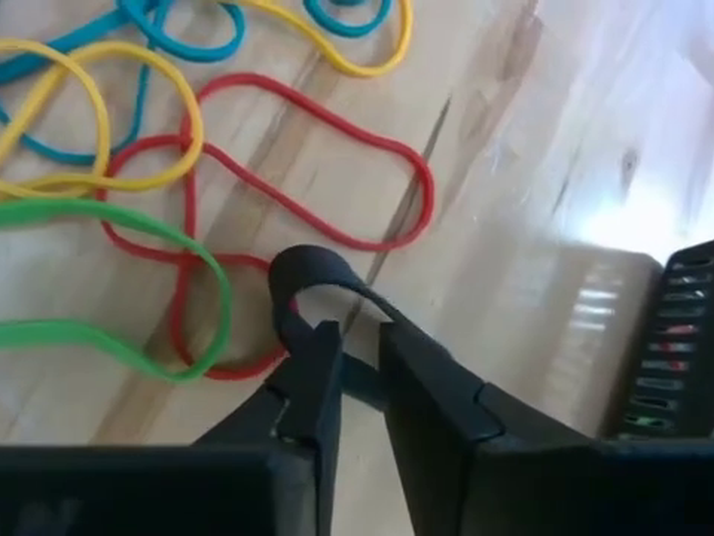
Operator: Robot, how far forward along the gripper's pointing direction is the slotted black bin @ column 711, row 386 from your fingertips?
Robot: roughly 2.8cm
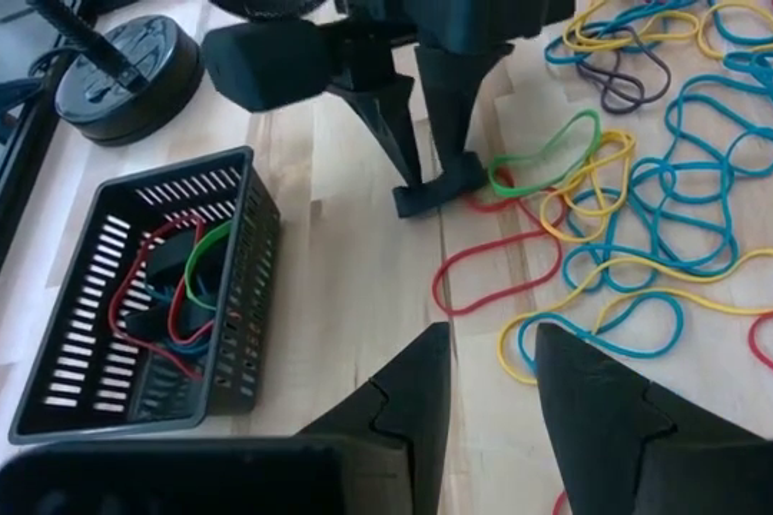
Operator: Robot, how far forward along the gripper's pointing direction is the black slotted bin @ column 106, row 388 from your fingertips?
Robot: roughly 12.3cm
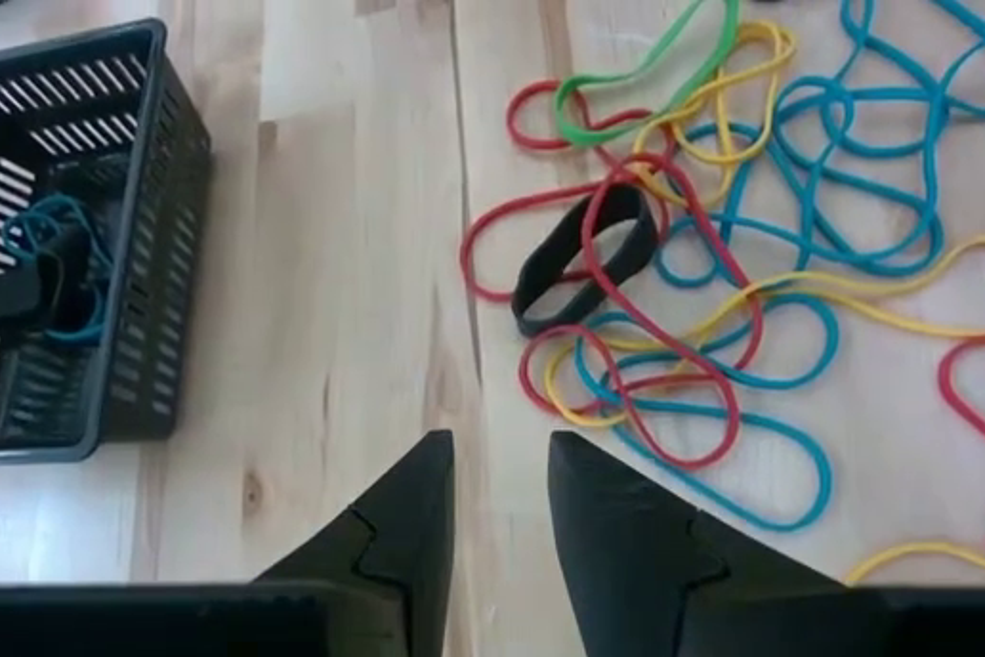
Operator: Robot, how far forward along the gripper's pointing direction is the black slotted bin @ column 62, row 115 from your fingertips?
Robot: roughly 17.2cm
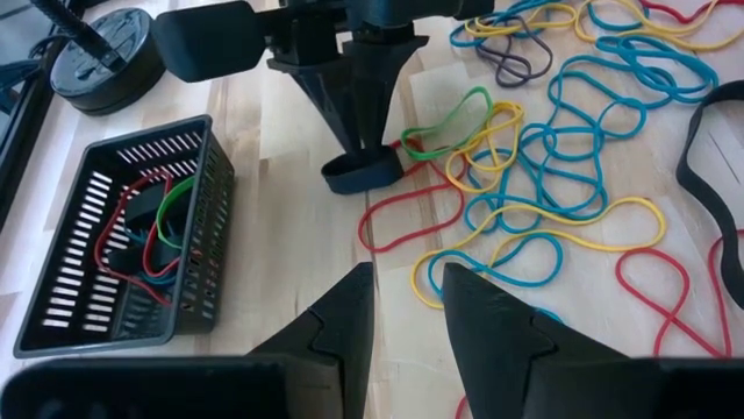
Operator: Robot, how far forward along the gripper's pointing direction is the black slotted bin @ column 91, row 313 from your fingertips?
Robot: roughly 12.2cm
